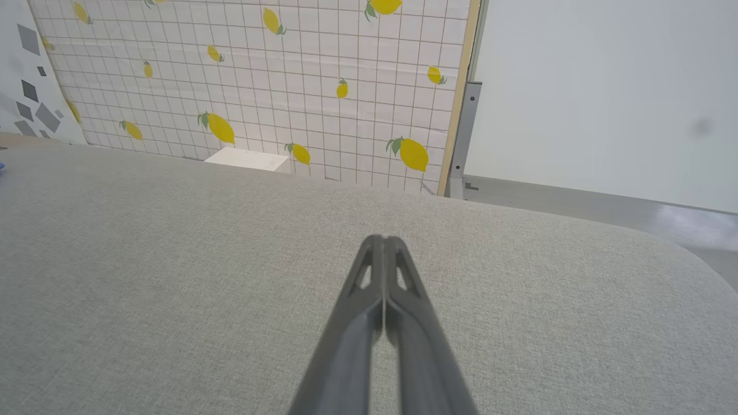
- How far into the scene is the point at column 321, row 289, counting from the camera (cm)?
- About 30.0 centimeters.
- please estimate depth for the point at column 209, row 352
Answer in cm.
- About 24.6 centimeters.
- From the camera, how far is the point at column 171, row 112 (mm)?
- About 1071 millimeters.
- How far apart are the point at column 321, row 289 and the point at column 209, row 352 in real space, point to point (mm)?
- About 98 millimeters.
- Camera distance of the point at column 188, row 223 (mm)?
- About 370 millimeters.
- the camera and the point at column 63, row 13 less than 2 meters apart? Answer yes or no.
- Yes.
